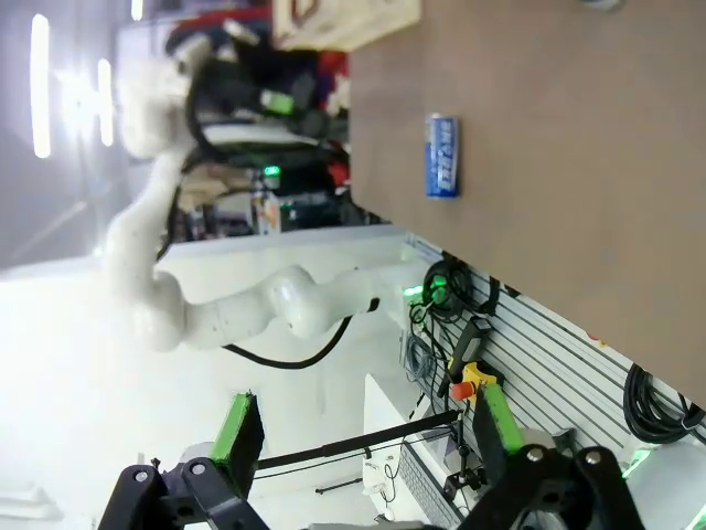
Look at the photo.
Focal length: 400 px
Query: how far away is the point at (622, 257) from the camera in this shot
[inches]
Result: Depth: 14.0 inches.
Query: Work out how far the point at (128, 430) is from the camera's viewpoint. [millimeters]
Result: About 1567 millimeters from the camera.
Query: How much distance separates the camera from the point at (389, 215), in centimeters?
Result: Looks like 83.1 centimeters.
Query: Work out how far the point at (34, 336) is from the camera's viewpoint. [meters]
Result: The point at (34, 336) sits about 1.336 meters away.
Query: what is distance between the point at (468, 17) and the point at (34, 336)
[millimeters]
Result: Just about 1903 millimeters.
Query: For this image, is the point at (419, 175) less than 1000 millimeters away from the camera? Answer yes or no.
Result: Yes
